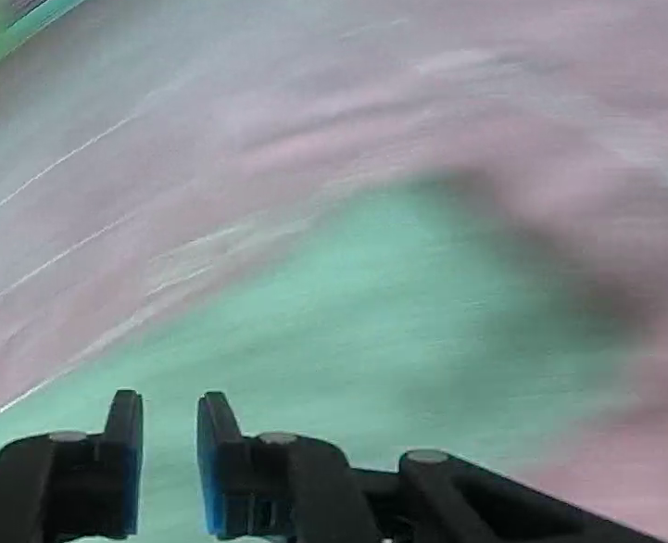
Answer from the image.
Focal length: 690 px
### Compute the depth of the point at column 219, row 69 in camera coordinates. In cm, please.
57.7

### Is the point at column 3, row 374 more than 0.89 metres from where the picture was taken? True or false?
False.

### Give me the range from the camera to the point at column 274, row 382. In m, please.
0.273

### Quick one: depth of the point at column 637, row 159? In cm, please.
27.6

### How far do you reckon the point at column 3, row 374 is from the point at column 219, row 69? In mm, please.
328

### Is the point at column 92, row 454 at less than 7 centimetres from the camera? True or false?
False.

